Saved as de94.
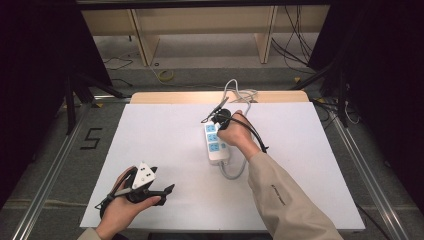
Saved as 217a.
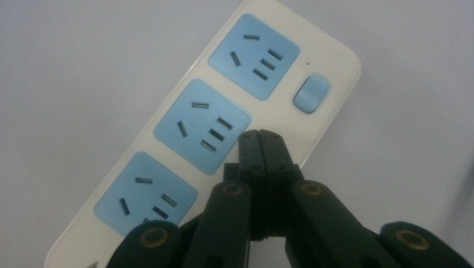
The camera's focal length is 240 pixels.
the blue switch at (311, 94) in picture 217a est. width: 0.011 m
